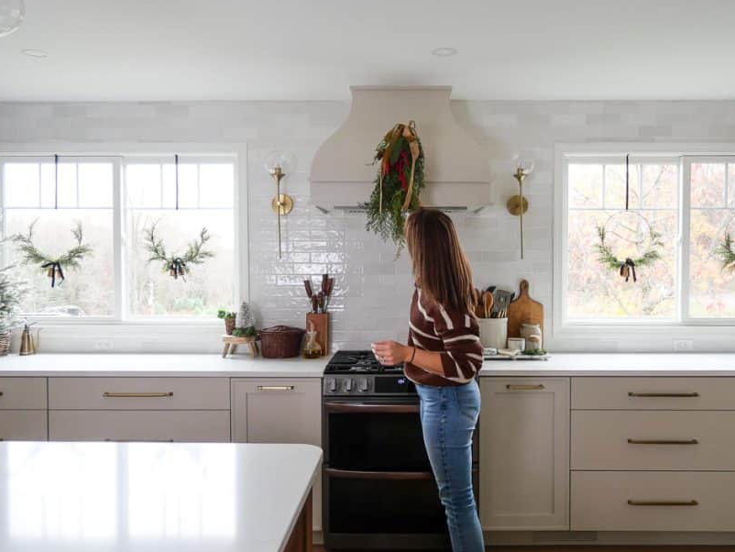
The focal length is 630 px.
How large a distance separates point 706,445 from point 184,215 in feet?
10.6

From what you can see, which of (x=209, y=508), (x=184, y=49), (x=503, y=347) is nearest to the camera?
(x=209, y=508)

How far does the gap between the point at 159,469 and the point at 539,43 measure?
2.28 metres

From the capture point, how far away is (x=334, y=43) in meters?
2.81

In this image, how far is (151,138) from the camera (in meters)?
3.92

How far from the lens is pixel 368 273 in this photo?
380cm

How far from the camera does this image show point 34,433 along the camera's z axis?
3.32 m

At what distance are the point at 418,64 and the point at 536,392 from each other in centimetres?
174

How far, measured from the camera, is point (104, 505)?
4.55 feet

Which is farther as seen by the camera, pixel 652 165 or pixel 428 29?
pixel 652 165

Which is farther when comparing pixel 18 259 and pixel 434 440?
pixel 18 259

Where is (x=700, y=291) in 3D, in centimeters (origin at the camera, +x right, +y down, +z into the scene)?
(206, 9, 378)

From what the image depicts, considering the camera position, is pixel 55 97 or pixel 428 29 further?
pixel 55 97

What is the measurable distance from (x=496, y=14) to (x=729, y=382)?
2.14m

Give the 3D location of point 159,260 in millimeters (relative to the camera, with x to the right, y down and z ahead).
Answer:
(-1284, -92, 4018)

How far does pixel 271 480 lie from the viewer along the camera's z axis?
60.4 inches

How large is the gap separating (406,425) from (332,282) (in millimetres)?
1066

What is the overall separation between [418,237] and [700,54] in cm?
168

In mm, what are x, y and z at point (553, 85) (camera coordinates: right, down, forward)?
(1018, -1036, 3406)

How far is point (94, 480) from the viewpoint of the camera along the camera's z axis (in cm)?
155

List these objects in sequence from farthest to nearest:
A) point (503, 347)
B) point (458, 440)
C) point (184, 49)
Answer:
point (503, 347), point (184, 49), point (458, 440)

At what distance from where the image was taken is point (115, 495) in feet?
4.74

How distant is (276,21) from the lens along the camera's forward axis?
2569 millimetres
